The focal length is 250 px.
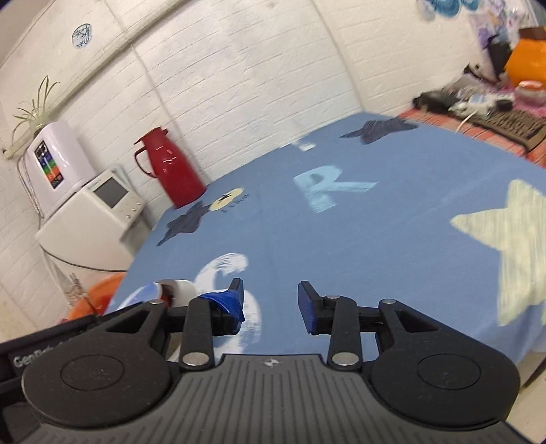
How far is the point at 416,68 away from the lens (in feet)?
2.661

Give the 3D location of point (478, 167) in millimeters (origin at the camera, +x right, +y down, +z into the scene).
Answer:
(326, -87, 300)

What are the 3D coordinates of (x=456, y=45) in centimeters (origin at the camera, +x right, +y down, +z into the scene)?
(87.6, -84.6, 74.7)

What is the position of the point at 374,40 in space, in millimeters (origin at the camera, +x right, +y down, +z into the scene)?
(404, -720, 758)

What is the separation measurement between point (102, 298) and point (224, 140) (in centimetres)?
79.5

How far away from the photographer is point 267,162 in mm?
828

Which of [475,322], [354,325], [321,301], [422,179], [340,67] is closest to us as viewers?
[354,325]

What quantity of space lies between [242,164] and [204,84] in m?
0.342

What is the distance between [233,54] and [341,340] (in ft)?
3.135

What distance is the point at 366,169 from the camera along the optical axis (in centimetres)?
46.6

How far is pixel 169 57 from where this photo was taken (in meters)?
0.733

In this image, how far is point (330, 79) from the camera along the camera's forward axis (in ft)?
2.728

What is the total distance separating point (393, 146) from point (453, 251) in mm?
346

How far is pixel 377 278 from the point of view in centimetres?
25.3

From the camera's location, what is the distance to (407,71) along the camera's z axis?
32.22 inches

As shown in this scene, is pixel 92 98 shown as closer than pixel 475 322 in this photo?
No

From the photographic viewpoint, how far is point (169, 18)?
0.658 m

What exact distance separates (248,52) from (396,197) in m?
0.756

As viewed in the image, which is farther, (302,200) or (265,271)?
(302,200)

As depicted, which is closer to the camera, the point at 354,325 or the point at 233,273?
the point at 354,325

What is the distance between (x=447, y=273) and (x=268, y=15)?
0.959 m

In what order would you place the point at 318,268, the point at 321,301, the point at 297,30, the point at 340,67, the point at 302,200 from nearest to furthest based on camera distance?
the point at 321,301, the point at 318,268, the point at 302,200, the point at 297,30, the point at 340,67

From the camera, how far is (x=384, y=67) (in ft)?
2.666
